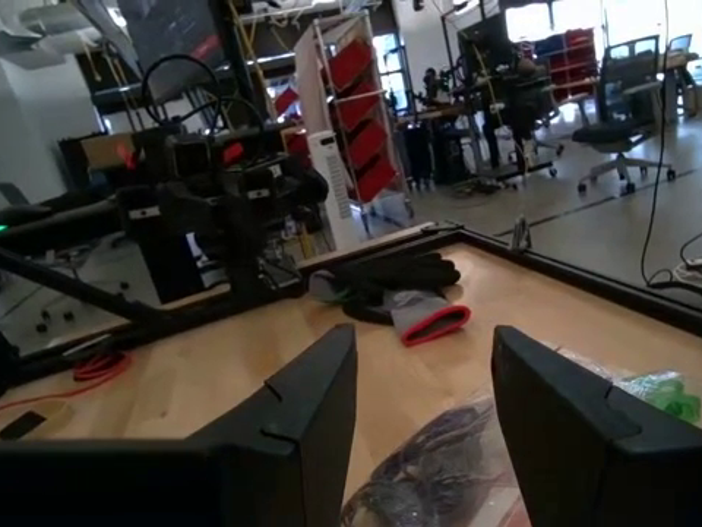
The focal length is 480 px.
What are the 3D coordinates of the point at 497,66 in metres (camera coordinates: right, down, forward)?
(1.291, -1.726, 4.098)

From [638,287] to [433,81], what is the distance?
4880 millimetres

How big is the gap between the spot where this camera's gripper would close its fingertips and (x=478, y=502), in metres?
0.220

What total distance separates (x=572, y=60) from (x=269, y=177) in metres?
4.670

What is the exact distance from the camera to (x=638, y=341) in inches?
16.31

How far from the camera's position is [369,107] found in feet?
12.700

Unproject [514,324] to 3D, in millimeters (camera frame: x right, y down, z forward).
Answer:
(175, 65, 500)

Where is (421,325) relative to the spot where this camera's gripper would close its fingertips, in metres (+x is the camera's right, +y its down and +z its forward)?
(0.061, 0.048, 0.402)

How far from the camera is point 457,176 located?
16.845 ft

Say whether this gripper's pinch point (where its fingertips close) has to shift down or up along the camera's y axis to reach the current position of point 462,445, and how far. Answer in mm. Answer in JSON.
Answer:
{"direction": "down", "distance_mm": 106}

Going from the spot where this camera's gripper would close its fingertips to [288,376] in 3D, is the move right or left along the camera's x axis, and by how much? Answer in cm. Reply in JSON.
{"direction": "left", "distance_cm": 2.6}

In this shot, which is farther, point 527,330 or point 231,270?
point 231,270

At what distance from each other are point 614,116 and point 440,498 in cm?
408.5

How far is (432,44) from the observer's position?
5184 mm

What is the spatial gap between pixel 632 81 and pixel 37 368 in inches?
159.43

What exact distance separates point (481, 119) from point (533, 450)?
4.951 m

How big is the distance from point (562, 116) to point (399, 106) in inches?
67.06

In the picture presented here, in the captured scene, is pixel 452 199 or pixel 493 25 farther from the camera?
pixel 452 199

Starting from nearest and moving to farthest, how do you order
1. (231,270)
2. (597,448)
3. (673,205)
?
1. (597,448)
2. (231,270)
3. (673,205)

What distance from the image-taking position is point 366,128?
12.774 feet

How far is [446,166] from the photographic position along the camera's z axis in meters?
5.156

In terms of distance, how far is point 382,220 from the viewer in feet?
13.609

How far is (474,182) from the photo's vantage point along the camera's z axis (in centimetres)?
471.3

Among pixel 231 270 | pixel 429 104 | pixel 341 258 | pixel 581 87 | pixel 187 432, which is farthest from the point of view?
pixel 429 104

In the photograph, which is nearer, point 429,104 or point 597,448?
point 597,448

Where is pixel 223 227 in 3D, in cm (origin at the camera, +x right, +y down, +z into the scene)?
(-16.6, -4.7, 63.0)

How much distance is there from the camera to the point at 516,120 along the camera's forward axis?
432.9cm
